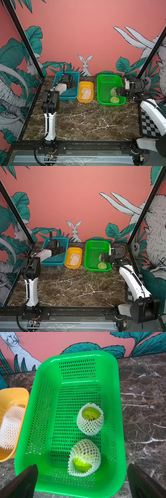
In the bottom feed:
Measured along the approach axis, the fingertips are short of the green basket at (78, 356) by 30 cm.
